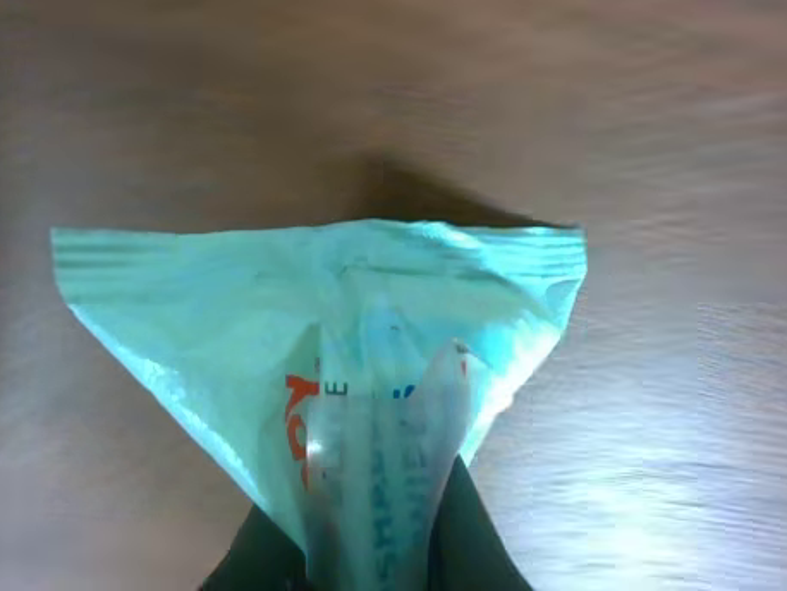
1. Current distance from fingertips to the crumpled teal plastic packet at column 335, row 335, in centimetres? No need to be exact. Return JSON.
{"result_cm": 3}
